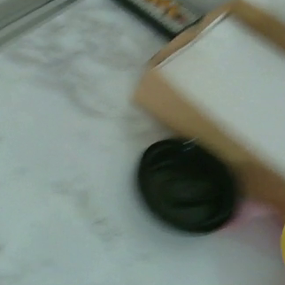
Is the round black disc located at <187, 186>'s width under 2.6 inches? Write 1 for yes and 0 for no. 0
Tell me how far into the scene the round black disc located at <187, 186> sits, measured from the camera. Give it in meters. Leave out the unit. 0.295
